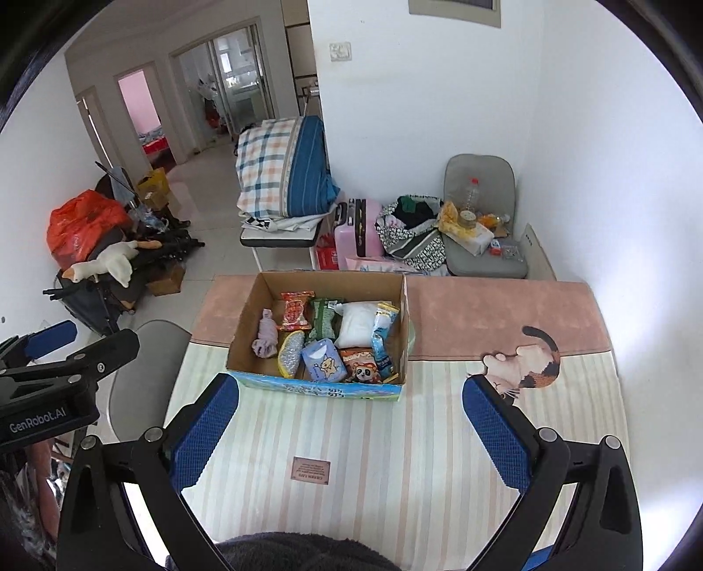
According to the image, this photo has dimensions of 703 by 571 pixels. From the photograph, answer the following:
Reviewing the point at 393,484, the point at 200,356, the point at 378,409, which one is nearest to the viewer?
the point at 393,484

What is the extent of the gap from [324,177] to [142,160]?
295.5cm

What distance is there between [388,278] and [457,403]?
28.3 cm

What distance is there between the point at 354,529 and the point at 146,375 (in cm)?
53.0

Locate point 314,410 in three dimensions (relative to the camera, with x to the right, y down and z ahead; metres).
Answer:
(-0.066, 0.210, 0.473)

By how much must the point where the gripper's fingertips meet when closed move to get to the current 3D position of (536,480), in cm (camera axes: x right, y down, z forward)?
(4.7, 1.1, -8.4)

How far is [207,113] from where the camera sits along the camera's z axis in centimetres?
321.1

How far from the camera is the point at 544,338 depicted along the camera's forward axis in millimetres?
516

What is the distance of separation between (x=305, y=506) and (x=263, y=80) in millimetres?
4054

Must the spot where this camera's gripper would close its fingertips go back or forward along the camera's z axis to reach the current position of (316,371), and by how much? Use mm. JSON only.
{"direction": "forward", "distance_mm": 356}

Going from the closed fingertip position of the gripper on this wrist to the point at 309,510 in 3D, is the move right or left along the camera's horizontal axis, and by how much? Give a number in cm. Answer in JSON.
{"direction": "left", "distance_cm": 7.1}

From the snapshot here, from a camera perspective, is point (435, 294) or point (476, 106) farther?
point (476, 106)

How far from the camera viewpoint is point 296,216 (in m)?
1.182

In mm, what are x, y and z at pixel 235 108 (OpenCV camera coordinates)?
(-1701, -2798, 3052)

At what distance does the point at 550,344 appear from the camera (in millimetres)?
505

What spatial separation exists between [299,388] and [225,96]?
431.4cm

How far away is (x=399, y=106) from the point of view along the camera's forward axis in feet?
2.857

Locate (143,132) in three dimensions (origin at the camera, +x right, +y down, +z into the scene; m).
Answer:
(-3.702, -2.954, 3.119)

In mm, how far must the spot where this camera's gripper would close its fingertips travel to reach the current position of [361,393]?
325

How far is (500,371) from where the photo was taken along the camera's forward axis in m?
0.486

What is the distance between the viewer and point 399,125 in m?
0.941

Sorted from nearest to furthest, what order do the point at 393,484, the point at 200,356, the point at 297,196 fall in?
1. the point at 393,484
2. the point at 200,356
3. the point at 297,196

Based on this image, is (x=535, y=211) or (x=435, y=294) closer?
(x=435, y=294)

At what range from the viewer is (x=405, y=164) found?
1087mm

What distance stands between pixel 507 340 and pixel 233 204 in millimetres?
2327

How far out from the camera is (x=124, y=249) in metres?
1.186

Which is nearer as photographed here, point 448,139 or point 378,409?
point 378,409
